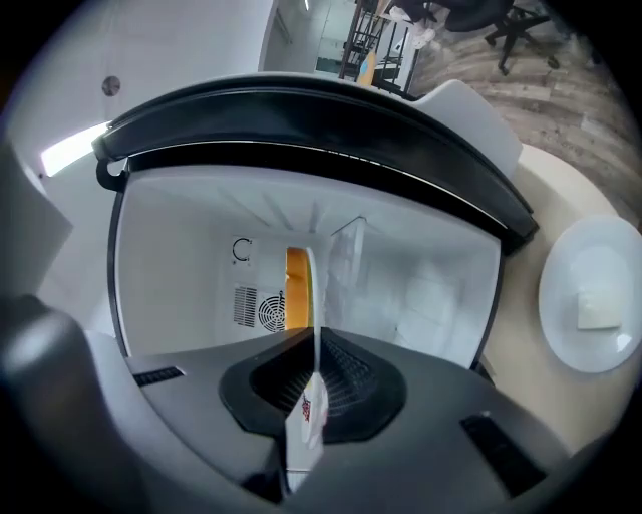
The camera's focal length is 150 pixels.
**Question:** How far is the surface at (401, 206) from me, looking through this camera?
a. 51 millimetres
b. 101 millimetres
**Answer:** b

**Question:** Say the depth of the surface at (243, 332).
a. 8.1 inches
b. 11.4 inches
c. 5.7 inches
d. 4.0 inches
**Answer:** b

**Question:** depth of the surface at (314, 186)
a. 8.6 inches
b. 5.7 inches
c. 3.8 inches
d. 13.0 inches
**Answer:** c

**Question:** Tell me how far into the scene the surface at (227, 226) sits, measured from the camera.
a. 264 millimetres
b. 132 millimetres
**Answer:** a

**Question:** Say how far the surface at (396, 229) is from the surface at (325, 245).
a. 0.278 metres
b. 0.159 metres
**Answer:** b

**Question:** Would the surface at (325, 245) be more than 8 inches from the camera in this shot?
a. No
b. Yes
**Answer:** b

